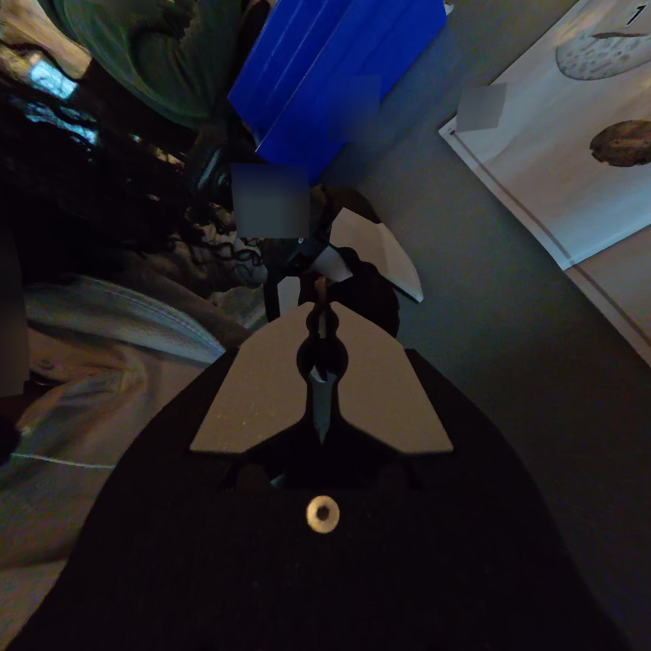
How far from the camera would you say the spot at pixel (572,579) is?
A: 0.299 metres
B: 0.085 metres
C: 0.045 metres
D: 0.159 metres
C
Which one is closer to the lens, the spot at pixel (202,83) or the spot at pixel (582,93), in this image?
A: the spot at pixel (582,93)
B: the spot at pixel (202,83)
A
how far away is the spot at pixel (171,39) from the camera in this shot
A: 0.313 metres
B: 0.645 metres
B
What's the depth of the spot at pixel (61,500) in this frame?
A: 0.297 metres
B: 0.186 metres
B
If you measured straight from the spot at pixel (171,39) to the spot at pixel (572,579) with a ruler, what would you get?
A: 0.601 metres
B: 1.019 metres
B
The spot at pixel (96,324) to the spot at pixel (202,83), how far?
A: 0.359 metres
B: 1.669 metres
C: 3.599 metres
D: 0.774 metres
D
In this picture, how far from the camera is the spot at pixel (591,39)?
A: 0.206 metres
B: 0.312 metres
C: 0.136 metres
D: 0.472 metres
A
